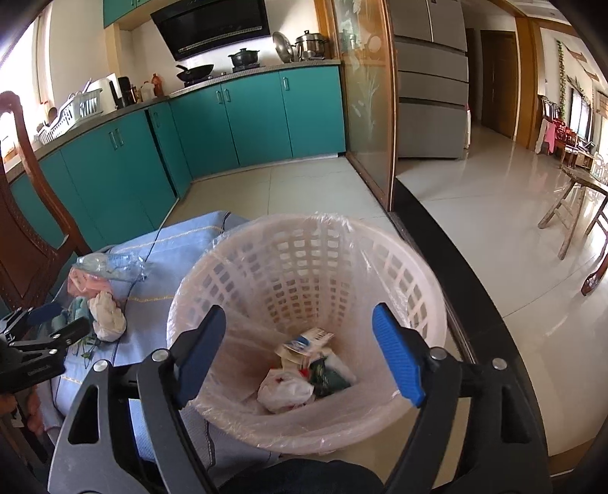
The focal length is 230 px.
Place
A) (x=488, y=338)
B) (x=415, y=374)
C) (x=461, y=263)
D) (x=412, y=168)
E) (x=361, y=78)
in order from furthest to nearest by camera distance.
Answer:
(x=412, y=168) → (x=361, y=78) → (x=461, y=263) → (x=488, y=338) → (x=415, y=374)

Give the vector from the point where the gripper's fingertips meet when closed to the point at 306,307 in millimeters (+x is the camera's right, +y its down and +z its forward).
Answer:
(8, 68, 260)

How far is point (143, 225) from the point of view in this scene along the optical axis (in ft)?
3.42

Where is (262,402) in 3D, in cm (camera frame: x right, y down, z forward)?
(-4.6, 18.0, 22.3)

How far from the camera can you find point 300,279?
36.3 cm

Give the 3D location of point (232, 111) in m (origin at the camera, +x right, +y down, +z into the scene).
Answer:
(-0.493, -0.958, 1.418)

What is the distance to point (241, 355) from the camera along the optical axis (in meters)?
0.27

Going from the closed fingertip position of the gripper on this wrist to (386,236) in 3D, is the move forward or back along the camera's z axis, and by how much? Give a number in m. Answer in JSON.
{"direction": "forward", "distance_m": 0.136}

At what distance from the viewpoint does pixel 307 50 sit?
54.11 inches

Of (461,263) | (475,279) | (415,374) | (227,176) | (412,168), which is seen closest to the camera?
(415,374)

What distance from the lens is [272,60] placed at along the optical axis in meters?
1.49

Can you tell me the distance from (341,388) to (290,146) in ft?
5.50

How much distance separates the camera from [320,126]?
1.56 meters

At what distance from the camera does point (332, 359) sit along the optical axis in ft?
0.97

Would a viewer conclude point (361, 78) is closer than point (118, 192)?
No

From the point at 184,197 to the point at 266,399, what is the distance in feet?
5.40

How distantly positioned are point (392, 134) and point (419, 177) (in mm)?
685

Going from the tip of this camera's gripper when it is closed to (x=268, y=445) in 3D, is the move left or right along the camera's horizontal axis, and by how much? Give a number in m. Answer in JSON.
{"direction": "left", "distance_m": 0.024}

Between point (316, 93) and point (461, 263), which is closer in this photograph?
point (461, 263)

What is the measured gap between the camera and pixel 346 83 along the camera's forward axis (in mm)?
1308

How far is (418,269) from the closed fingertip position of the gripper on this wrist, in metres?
0.15

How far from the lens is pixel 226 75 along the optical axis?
4.039 feet

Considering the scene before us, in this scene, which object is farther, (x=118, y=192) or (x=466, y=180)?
(x=466, y=180)

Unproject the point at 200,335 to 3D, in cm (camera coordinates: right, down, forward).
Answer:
(-4.1, 3.6, 8.4)

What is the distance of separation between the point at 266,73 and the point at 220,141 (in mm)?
612

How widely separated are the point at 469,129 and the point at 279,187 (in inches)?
76.90

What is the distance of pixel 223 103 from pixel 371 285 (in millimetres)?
1642
